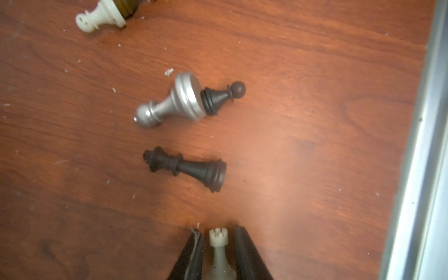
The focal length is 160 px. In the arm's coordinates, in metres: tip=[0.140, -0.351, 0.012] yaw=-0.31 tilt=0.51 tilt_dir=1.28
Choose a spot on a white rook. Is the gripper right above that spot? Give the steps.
White rook: pixel (219, 238)
Spot straight below the gripper: (221, 230)
Gap right in the picture ≈ -0.001 m
Gap up in the picture ≈ -0.003 m
Picture right, in the arm's axes = (cos(yaw), sin(yaw)) = (cos(-0.31), sin(-0.31)) = (0.952, -0.305)
Picture up, in the arm's axes = (-sin(yaw), cos(yaw)) = (0.305, 0.952)
Move = gap right · picture right + gap up · picture up = -0.001 · (0.952, -0.305) + (-0.003) · (0.305, 0.952) = (-0.002, -0.003) m
Target = tip + move = (0.140, -0.351) + (-0.002, -0.003) = (0.138, -0.354) m
Length of the move = √((-0.002)² + (-0.003)²) = 0.004 m
Lined up (within 0.02 m)? 0.004 < 0.02, so yes
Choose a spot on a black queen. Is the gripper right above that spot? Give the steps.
Black queen: pixel (186, 168)
Spot straight below the gripper: (221, 230)
Gap right in the picture ≈ -0.020 m
Gap up in the picture ≈ 0.036 m
Picture right, in the arm's axes = (cos(yaw), sin(yaw)) = (cos(-0.31), sin(-0.31)) = (0.952, -0.305)
Picture up, in the arm's axes = (-sin(yaw), cos(yaw)) = (0.305, 0.952)
Move = gap right · picture right + gap up · picture up = -0.020 · (0.952, -0.305) + 0.036 · (0.305, 0.952) = (-0.008, 0.040) m
Target = tip + move = (0.140, -0.351) + (-0.008, 0.040) = (0.132, -0.311) m
Length of the move = √((-0.008)² + 0.040²) = 0.041 m
Lined up (within 0.02 m)? 0.041 ≥ 0.02, so no
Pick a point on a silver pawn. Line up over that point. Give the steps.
Silver pawn: pixel (174, 101)
Spot straight below the gripper: (221, 230)
Gap right in the picture ≈ -0.024 m
Gap up in the picture ≈ 0.070 m
Picture right, in the arm's axes = (cos(yaw), sin(yaw)) = (cos(-0.31), sin(-0.31)) = (0.952, -0.305)
Picture up, in the arm's axes = (-sin(yaw), cos(yaw)) = (0.305, 0.952)
Move = gap right · picture right + gap up · picture up = -0.024 · (0.952, -0.305) + 0.070 · (0.305, 0.952) = (-0.001, 0.074) m
Target = tip + move = (0.140, -0.351) + (-0.001, 0.074) = (0.139, -0.277) m
Length of the move = √((-0.001)² + 0.074²) = 0.074 m
Lined up before moving (within 0.02 m)? 0.074 ≥ 0.02, so no
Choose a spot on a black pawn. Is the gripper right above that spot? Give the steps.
Black pawn: pixel (220, 96)
Spot straight below the gripper: (221, 230)
Gap right in the picture ≈ -0.001 m
Gap up in the picture ≈ 0.074 m
Picture right, in the arm's axes = (cos(yaw), sin(yaw)) = (cos(-0.31), sin(-0.31)) = (0.952, -0.305)
Picture up, in the arm's axes = (-sin(yaw), cos(yaw)) = (0.305, 0.952)
Move = gap right · picture right + gap up · picture up = -0.001 · (0.952, -0.305) + 0.074 · (0.305, 0.952) = (0.022, 0.071) m
Target = tip + move = (0.140, -0.351) + (0.022, 0.071) = (0.162, -0.280) m
Length of the move = √(0.022² + 0.071²) = 0.074 m
Lined up (within 0.02 m)? 0.074 ≥ 0.02, so no
